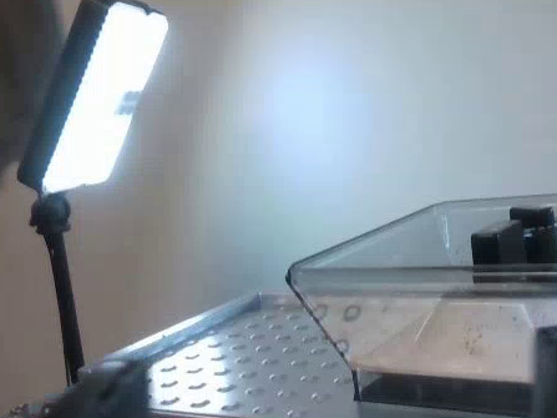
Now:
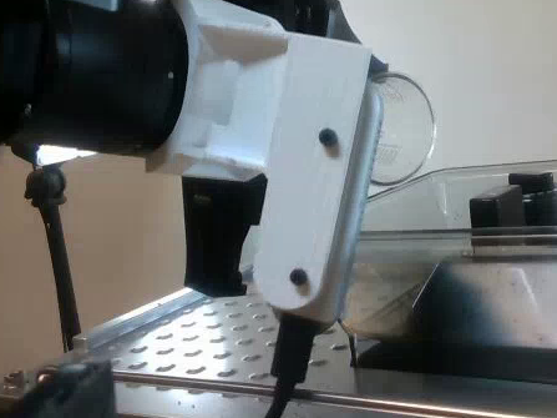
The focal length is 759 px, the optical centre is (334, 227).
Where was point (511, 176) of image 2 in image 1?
[512, 210]
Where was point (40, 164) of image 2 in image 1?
[45, 191]
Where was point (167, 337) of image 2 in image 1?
[171, 369]
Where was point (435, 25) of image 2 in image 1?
[437, 56]
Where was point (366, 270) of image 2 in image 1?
[369, 303]
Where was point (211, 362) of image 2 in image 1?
[215, 395]
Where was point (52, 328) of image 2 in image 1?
[54, 355]
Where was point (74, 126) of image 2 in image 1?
moved
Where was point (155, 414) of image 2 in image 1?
out of view
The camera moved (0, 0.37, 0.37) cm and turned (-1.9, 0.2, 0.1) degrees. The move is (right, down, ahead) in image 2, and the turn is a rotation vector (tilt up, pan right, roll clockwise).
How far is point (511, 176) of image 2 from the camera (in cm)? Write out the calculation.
In image 1: (512, 210)
Lens distortion: small
Without the rotation = (512, 210) rotated by (1.9, -0.2, -0.1) degrees = (509, 185)
Shift in y = 185 - 176 = 9 px, too small to triangulate
Estimated depth: about 35.2 cm
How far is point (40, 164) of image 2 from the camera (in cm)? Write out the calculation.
In image 1: (45, 191)
Lens distortion: small
Without the rotation = (45, 191) rotated by (1.9, -0.2, -0.1) degrees = (41, 166)
Shift in y = 166 - 164 = 2 px, too small to triangulate
Estimated depth: about 87.3 cm
